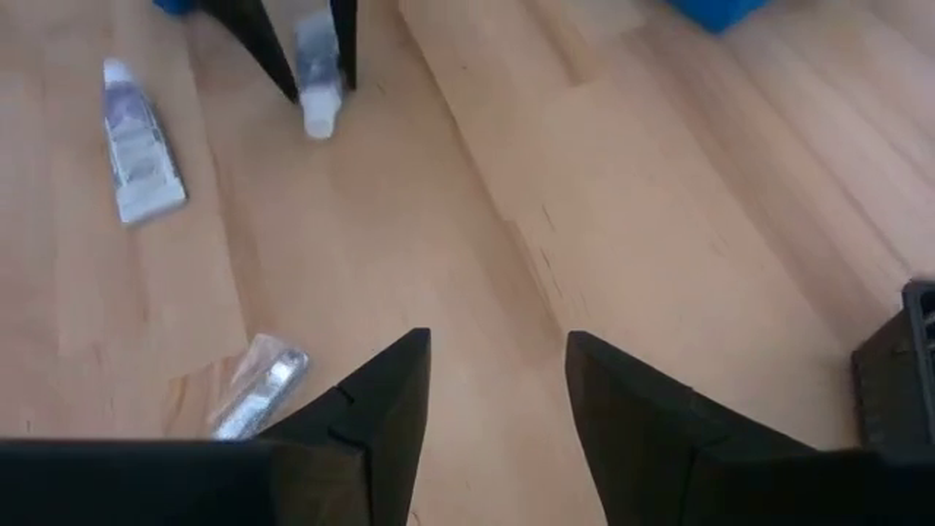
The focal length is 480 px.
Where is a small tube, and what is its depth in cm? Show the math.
Position in the image: (148, 181)
Endpoints: (108, 144), (162, 131)
Size in the image = √((162 − 108)² + (144 − 131)²) = 56 px
True size ≈ 3.0 cm
Distance = focal length × true size / size in the image = 480 × 3.0 / 56 = 25.7 cm
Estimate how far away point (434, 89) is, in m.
0.277
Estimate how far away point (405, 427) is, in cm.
7.7
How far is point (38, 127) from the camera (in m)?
0.290
